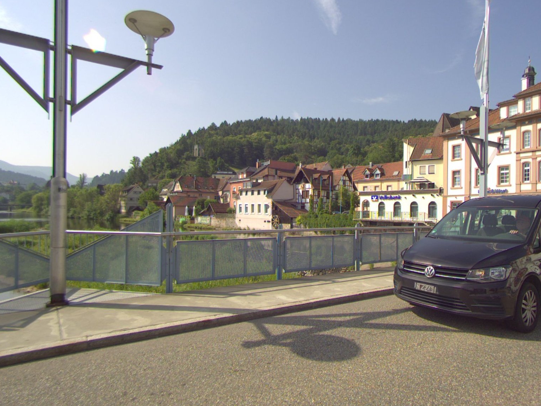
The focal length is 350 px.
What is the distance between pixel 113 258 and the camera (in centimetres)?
619

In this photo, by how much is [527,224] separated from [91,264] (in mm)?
7478

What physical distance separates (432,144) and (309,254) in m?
57.9

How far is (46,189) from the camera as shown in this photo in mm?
5060

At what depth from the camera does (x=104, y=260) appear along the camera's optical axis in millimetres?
6285

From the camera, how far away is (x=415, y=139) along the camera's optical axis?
61700 millimetres

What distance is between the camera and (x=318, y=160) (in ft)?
261

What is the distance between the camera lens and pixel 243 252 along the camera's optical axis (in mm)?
6828

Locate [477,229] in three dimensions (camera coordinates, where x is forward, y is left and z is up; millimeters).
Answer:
(6641, -4020, -499)

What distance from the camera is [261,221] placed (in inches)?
2773

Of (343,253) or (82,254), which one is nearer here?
(82,254)

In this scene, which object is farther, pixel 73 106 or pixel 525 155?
pixel 525 155

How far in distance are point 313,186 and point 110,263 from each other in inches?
2501

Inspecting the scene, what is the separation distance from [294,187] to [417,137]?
990 inches

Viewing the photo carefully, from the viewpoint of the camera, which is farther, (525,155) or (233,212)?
(233,212)

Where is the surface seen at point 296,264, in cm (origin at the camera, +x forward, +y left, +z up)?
(746, -57, -127)

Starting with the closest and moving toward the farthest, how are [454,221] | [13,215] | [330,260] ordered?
[454,221]
[330,260]
[13,215]

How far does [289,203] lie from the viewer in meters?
68.5

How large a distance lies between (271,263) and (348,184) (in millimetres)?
71228

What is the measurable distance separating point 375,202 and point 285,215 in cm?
1990

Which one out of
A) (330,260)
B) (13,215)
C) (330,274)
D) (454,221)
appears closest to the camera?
(454,221)

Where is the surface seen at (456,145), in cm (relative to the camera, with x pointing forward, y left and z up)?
(4055, -2200, 650)

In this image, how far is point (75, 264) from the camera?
20.9 feet
